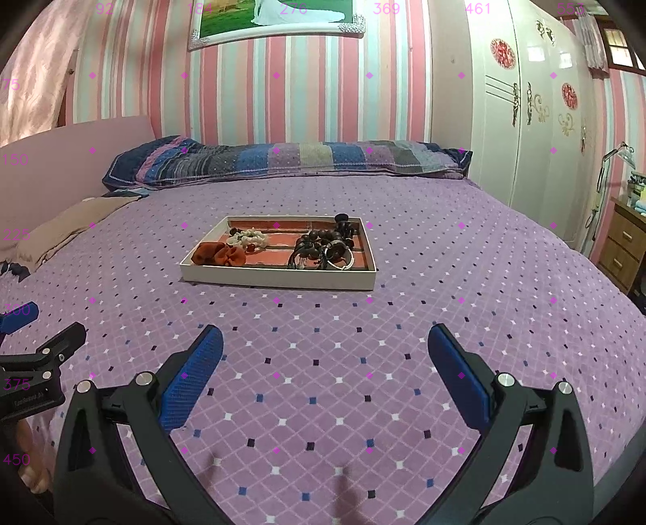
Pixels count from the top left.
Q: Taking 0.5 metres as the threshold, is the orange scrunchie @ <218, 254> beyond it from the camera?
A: No
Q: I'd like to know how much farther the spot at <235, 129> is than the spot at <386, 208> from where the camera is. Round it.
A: 0.9 metres
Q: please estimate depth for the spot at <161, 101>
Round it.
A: 1.4 metres
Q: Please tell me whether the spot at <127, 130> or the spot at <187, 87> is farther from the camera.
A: The spot at <187, 87>
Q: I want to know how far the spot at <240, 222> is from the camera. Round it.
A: 0.6 metres
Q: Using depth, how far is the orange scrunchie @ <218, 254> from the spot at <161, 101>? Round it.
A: 2.0 metres
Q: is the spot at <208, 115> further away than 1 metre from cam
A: Yes
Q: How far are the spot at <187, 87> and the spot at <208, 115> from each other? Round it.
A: 0.3 metres
